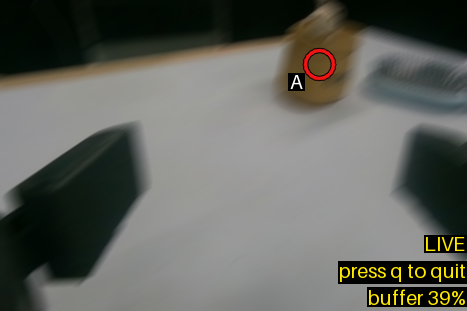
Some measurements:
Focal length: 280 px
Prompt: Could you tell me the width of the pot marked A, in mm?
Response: 76

